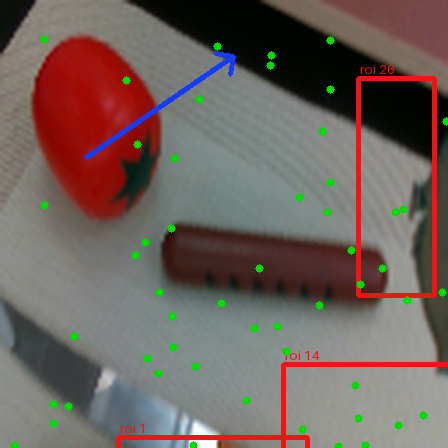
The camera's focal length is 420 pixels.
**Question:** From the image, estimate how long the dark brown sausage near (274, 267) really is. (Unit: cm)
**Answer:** 10.1

